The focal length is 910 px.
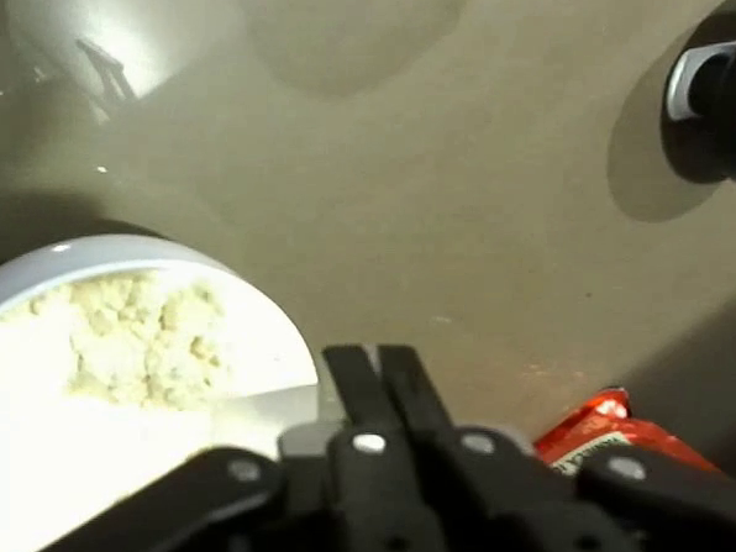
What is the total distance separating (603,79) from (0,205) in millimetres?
283

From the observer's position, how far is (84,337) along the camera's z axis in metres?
0.301

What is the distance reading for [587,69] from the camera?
0.446 metres

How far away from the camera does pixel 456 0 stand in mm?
393

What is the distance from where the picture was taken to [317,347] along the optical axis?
43.2cm

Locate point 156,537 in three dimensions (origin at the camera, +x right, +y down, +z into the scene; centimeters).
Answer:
(-2.4, 3.0, 10.1)

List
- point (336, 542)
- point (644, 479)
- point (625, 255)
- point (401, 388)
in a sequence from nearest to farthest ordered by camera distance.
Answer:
point (336, 542), point (644, 479), point (401, 388), point (625, 255)

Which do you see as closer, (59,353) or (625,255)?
(59,353)

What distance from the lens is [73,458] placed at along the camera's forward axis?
0.307 metres

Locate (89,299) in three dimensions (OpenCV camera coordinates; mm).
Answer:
(-95, 8, 299)

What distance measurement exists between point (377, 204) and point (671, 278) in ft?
0.685

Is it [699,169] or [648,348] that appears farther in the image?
[648,348]

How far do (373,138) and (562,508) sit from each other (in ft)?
0.999

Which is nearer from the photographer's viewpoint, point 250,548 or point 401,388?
point 250,548

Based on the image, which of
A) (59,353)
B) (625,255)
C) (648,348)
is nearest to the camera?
(59,353)

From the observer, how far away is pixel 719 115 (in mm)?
464

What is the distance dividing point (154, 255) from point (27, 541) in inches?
4.58

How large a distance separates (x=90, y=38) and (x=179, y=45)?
0.113 ft

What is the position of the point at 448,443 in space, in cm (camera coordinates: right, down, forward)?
(1.1, 2.4, 13.3)

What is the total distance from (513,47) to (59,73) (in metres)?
0.201

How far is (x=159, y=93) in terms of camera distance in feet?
1.119

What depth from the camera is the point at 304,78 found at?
0.371 metres

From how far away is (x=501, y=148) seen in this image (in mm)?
440
